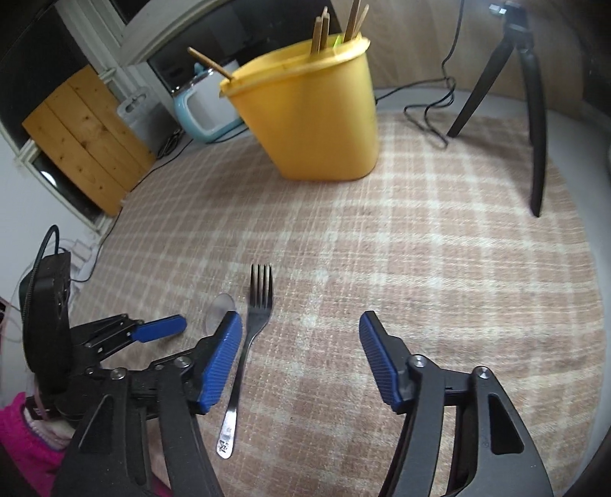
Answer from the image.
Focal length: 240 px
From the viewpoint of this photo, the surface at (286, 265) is 21.7 cm away.
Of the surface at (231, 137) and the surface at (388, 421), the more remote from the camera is the surface at (231, 137).
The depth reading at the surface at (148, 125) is 54.9 cm.
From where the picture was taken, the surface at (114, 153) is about 46.8 cm away.
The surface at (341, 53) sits 12.4 cm from the camera.
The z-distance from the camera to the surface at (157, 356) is 21.5 cm.
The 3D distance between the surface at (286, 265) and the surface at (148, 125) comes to 71.7 cm.
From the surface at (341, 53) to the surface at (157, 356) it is 34.0 cm.
